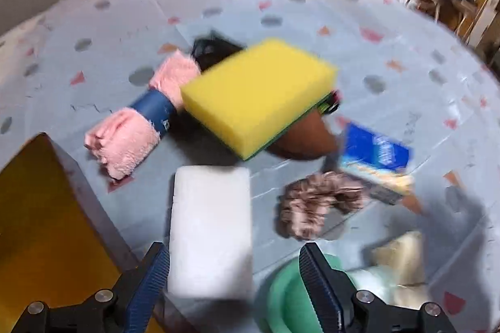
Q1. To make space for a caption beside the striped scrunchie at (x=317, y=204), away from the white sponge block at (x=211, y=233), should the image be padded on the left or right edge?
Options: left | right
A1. right

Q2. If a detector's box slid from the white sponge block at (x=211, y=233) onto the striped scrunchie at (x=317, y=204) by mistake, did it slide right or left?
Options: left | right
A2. right

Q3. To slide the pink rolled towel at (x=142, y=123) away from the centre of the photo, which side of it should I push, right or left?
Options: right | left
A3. right

